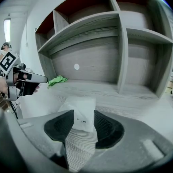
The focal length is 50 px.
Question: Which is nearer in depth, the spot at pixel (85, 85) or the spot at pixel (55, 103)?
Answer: spot at pixel (55, 103)

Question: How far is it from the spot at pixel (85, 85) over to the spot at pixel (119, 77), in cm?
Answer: 21.3

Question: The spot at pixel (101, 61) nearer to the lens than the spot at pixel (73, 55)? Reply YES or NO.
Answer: YES

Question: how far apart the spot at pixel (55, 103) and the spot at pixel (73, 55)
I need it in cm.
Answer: 34.8

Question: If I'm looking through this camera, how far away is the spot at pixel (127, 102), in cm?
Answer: 17.7

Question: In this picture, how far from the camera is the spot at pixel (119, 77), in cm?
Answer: 23.9

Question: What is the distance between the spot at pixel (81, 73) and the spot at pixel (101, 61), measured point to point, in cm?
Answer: 17.9

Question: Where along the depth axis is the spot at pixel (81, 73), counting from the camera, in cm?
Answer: 40.1

